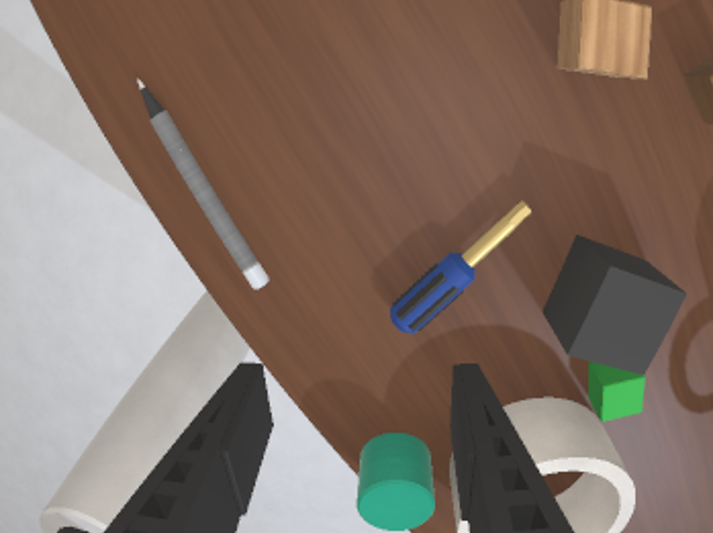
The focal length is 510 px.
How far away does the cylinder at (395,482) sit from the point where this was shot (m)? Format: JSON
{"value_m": 0.223}
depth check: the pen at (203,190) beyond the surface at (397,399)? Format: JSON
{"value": false}
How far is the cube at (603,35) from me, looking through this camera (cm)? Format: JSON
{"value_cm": 15.7}
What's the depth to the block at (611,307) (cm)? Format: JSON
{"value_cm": 18.2}
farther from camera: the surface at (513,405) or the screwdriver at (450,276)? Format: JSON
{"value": "surface at (513,405)"}
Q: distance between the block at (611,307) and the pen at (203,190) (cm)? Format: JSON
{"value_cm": 17.5}
